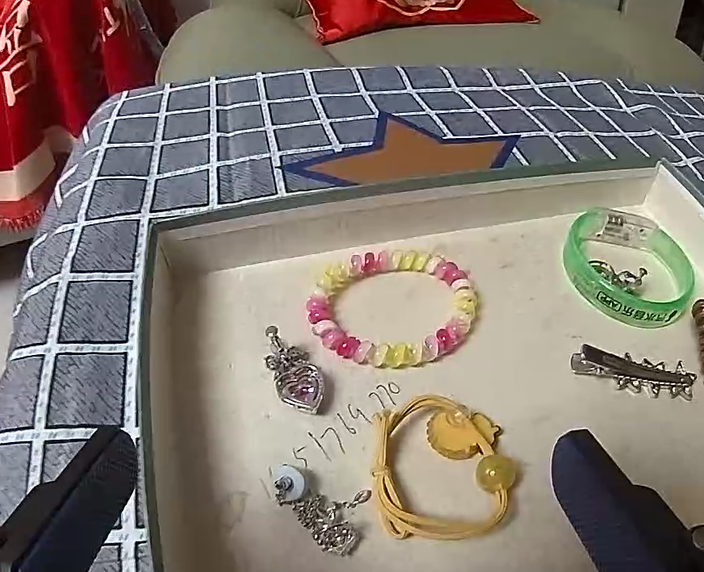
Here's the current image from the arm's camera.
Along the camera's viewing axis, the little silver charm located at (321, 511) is 15.1 cm out.
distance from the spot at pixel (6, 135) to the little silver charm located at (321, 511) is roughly 81.0 cm
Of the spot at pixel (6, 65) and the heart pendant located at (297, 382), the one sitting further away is the spot at pixel (6, 65).
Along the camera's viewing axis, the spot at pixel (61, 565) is 6.7 cm out.
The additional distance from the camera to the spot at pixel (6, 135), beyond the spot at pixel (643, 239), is 40.3 cm.
